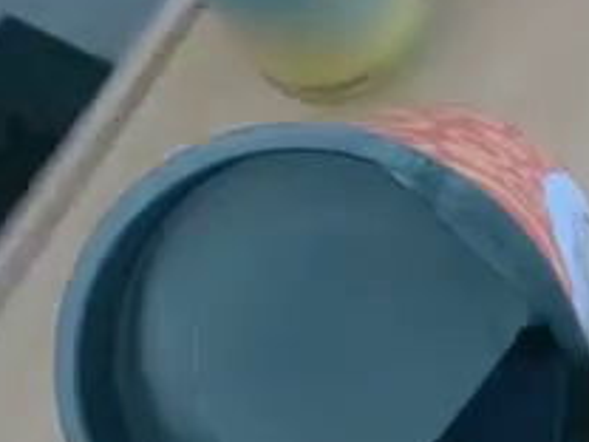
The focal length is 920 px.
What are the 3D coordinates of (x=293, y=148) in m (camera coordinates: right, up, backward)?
(0.000, 0.009, -0.114)

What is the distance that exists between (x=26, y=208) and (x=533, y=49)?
179mm

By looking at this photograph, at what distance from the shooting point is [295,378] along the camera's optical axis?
0.125m

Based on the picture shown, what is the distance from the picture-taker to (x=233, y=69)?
31.8 centimetres

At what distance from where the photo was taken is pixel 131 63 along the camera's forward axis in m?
0.339

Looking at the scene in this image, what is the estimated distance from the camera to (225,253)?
124 mm

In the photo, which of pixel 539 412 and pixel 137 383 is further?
pixel 137 383

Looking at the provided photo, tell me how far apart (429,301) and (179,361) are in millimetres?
35

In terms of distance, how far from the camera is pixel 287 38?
0.263 m

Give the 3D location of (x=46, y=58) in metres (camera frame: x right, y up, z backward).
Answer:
(-0.186, 0.127, -0.765)

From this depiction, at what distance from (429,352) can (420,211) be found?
0.062 ft

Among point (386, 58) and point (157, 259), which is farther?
point (386, 58)

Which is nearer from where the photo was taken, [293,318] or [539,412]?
[539,412]

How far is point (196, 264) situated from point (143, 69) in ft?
0.721

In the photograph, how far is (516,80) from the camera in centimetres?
28.2

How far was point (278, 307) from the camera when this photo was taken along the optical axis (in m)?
0.124

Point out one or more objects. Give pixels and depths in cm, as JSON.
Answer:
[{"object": "orange-labelled can", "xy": [329, 358], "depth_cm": 12.3}]

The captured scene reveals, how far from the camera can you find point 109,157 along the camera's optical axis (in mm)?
323
